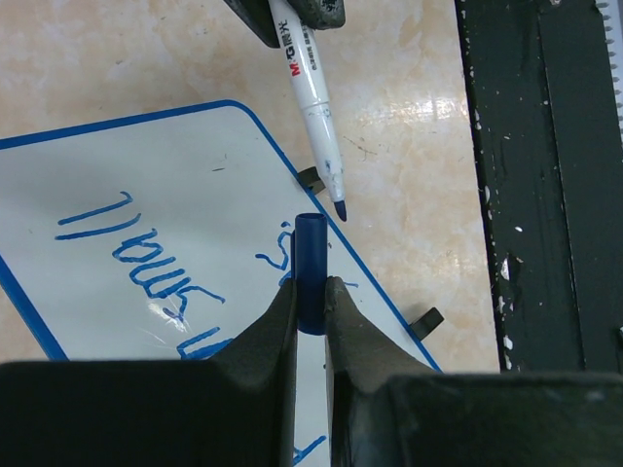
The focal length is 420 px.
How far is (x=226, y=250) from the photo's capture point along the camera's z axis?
26.4 cm

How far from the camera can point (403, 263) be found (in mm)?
357

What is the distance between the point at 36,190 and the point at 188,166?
91mm

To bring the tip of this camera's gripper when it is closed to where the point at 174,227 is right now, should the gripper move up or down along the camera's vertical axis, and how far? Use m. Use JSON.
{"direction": "up", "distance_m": 0.023}

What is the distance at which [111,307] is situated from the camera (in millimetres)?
208

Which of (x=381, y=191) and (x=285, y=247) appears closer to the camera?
(x=285, y=247)

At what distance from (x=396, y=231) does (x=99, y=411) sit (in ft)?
1.110

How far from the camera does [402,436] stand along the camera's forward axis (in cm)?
3.9

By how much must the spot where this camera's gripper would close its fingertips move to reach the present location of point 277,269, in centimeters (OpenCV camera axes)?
(-2.3, 0.5, 13.2)

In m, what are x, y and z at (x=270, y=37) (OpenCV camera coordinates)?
(-0.012, -0.058, 0.125)

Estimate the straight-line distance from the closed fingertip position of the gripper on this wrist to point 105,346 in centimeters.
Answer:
11.5

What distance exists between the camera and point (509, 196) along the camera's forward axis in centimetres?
35.4

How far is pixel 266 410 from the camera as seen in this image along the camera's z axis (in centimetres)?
6.1

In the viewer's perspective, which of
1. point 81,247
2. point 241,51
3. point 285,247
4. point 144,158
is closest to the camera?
point 81,247

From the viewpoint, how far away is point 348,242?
33.5 cm

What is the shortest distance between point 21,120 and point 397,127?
339mm

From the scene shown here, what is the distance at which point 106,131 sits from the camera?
0.255 meters

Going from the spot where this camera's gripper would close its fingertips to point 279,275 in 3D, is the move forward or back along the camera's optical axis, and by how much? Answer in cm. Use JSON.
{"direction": "forward", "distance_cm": 13.0}

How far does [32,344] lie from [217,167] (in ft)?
0.809

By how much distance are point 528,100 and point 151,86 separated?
0.329m

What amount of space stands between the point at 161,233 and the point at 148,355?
0.231ft

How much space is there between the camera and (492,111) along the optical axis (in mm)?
357

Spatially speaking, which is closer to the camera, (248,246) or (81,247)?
(81,247)

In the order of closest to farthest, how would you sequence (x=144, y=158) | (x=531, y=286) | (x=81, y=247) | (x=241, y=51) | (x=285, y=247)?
(x=81, y=247), (x=144, y=158), (x=285, y=247), (x=531, y=286), (x=241, y=51)

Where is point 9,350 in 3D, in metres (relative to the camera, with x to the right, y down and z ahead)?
(-0.270, 0.105, 0.372)

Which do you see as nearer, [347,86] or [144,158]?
[144,158]

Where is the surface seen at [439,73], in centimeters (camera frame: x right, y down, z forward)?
(11.1, -13.9, 36.3)
